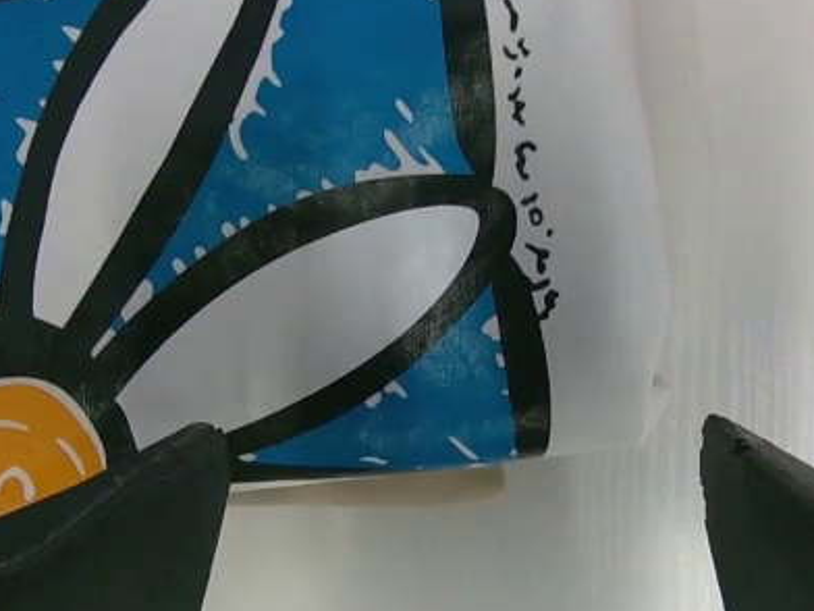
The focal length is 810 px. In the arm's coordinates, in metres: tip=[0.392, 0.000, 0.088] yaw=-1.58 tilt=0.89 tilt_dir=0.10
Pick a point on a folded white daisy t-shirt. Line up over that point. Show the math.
Folded white daisy t-shirt: at (194, 150)
Going straight down, the gripper lands at: (472, 431)
Error right in the image ≈ -0.051 m
Error up in the image ≈ 0.056 m
Image right, in the arm's axes = (cos(yaw), sin(yaw)) = (cos(-1.58), sin(-1.58)) = (-0.009, -1.000)
Image up, in the arm's axes = (-sin(yaw), cos(yaw)) = (1.000, -0.009)
Move = error right × image right + error up × image up = -0.051 × (-0.009, -1.000) + 0.056 × (1.000, -0.009) = (0.056, 0.050) m
Goal = tip + move = (0.392, 0.000) + (0.056, 0.050) = (0.448, 0.050) m
Length of the move = √(0.056² + 0.050²) = 0.075 m
Lined up before moving (within 0.02 m)? 0.075 ≥ 0.02, so no
